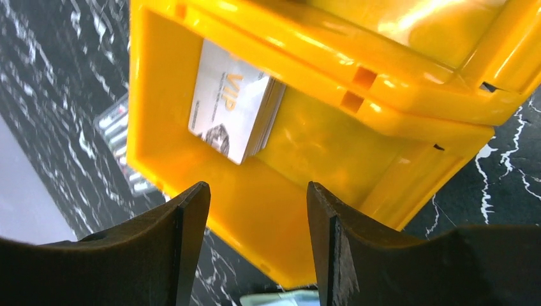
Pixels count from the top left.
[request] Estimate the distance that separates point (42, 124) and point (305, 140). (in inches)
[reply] 18.2 inches
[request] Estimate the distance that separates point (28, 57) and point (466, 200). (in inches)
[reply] 20.9 inches
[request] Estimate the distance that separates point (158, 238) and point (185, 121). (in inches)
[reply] 5.6 inches
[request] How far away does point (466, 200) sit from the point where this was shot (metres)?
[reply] 0.167 metres
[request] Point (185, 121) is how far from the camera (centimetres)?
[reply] 21.0 centimetres
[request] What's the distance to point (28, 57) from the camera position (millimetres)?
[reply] 381 millimetres
